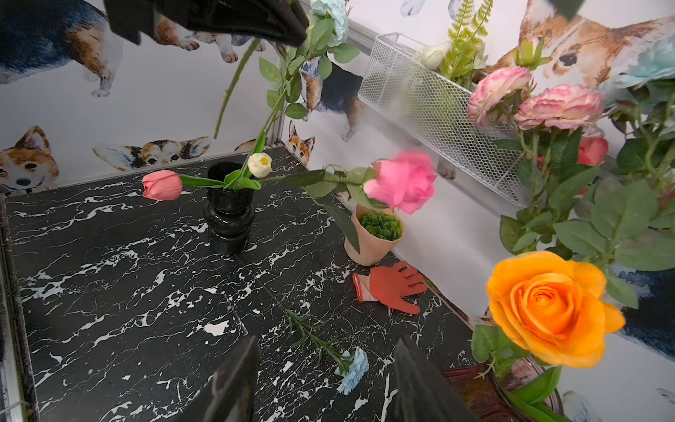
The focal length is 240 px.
Q: Gripper-to-small periwinkle-blue flower at <352, 369> alignment offset, please. I need it in centimeters. No need to be exact.
A: right by 4 centimetres, down by 32 centimetres
Q: Estimate how far the black vase at <230, 216> sits to the left or right of the gripper tips. I need it in centimeters. No need to be exact.
A: left by 20 centimetres
